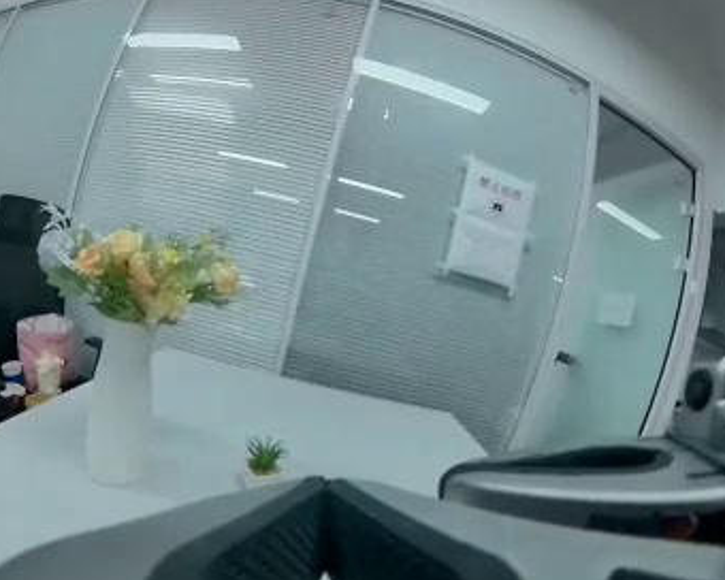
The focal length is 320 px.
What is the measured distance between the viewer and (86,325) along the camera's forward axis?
107.7 cm

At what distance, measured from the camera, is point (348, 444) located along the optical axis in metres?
0.655

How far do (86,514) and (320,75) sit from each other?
1499 millimetres

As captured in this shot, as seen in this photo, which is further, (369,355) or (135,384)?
(369,355)

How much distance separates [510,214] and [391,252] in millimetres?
541

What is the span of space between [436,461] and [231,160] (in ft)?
4.046

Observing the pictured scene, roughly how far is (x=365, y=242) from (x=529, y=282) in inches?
28.68

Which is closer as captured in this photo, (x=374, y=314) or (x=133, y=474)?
(x=133, y=474)

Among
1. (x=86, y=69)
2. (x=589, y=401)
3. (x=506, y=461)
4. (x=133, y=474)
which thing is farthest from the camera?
(x=589, y=401)

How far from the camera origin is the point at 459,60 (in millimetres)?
1257

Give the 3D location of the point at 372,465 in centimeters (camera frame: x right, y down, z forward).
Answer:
(2.4, 35.1, 59.0)

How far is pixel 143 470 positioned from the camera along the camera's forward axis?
0.355m

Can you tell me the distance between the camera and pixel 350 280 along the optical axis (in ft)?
4.053

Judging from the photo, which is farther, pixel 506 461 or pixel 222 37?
pixel 222 37

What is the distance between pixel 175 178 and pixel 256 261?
1.591ft

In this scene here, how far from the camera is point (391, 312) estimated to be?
1260mm

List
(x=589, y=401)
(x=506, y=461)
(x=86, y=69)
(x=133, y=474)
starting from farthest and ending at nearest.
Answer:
(x=589, y=401) → (x=86, y=69) → (x=133, y=474) → (x=506, y=461)

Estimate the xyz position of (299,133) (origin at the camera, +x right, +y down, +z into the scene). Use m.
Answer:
(-0.236, -0.620, 1.196)

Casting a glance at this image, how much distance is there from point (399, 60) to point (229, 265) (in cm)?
129.1

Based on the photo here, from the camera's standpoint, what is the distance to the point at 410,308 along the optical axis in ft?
4.163

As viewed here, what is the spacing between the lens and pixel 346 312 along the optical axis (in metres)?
1.238

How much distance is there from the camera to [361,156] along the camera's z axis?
122.4 cm

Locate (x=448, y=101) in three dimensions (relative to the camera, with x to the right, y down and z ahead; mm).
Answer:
(369, -790, 1257)
